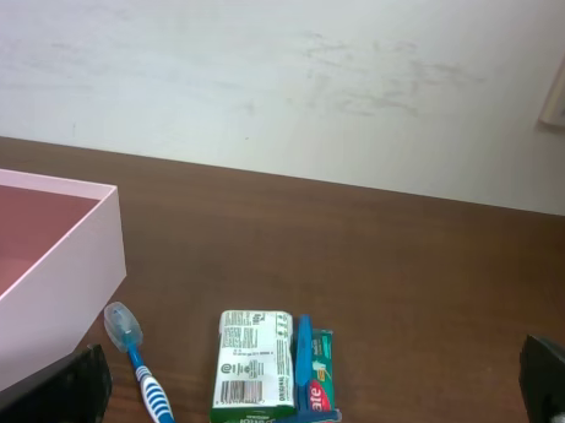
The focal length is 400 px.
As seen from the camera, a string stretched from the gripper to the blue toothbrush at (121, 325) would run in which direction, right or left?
left
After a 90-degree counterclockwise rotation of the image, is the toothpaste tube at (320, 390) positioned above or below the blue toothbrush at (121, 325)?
above
